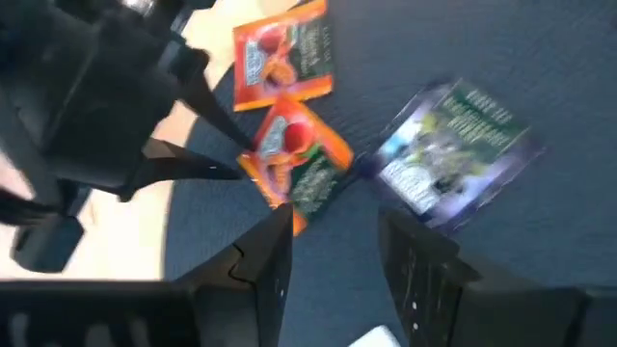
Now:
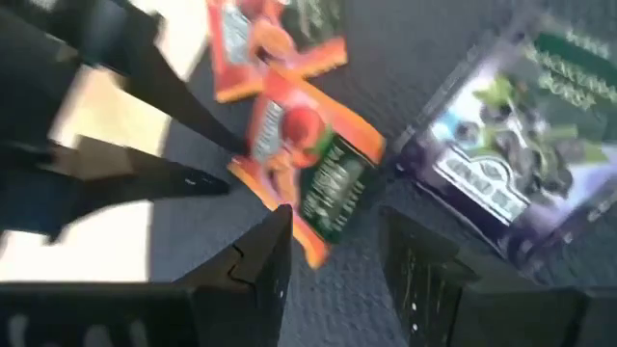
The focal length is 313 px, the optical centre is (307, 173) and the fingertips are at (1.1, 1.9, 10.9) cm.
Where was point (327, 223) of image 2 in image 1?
[308, 206]
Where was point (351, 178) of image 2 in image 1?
[328, 177]
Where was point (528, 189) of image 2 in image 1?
[440, 190]
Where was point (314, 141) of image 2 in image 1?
[305, 147]
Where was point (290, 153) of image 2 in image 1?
[286, 154]
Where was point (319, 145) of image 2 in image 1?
[308, 150]
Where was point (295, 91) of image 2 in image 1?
[294, 110]
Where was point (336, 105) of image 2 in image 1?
[323, 123]
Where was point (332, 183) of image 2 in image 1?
[315, 179]
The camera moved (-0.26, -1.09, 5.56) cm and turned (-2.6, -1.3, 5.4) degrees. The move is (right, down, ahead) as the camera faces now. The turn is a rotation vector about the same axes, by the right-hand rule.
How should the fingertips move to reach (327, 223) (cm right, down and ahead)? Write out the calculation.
In image 1: (308, 206)
Lens distortion: small
Corrected for the turn = (308, 206) rotated by (2.6, 1.3, -5.4) degrees = (318, 191)
Shift in y = 191 - 223 = -32 px
Pixels from centre = 191 - 173 = 18 px
Depth = (focal length * move down - pixels from centre * move ahead) / shift = (313 * (-1.09) - 18 * 5.56) / (-32) = (-341.17 - 100.08) / (-32) = -441.25 / (-32) = 13.8 cm
Right of the camera = (x - centre x) * depth / focal length = (327 - 307) * 13.8 / 313 = 0.9 cm
Down from the camera = (y - centre y) * depth / focal length = (223 - 173) * 13.8 / 313 = 2.2 cm
Offset = (right, down, depth) - fingertips = (0.9, 2.2, 13.8) - (1.1, 1.9, 10.9) = (-0.2, 0.3, 2.9) cm
Would the fingertips close on that exact spot? no
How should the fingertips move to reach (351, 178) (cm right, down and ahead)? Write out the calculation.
In image 1: (328, 177)
Lens distortion: small, but the point shifts too little to triangulate reliably
Depth by eye: about 12.8 cm
Right of the camera = (x - centre x) * depth / focal length = (351 - 307) * 12.8 / 313 = 1.8 cm
Down from the camera = (y - centre y) * depth / focal length = (178 - 173) * 12.8 / 313 = 0.2 cm
Offset = (right, down, depth) - fingertips = (1.8, 0.2, 12.8) - (1.1, 1.9, 10.9) = (0.7, -1.7, 1.9) cm
Would the fingertips close on that exact spot? no
